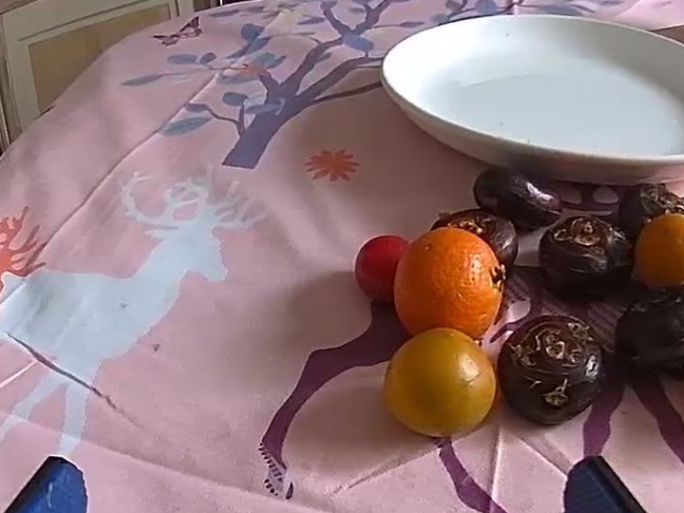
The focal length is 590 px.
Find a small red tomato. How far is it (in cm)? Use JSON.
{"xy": [376, 261], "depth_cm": 24.3}
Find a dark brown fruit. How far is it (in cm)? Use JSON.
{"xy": [550, 368], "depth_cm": 18.9}
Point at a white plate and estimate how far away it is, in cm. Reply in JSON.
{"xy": [540, 94], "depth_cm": 37.5}
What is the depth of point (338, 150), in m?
0.357
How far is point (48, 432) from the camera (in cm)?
22.2
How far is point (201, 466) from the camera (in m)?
0.205
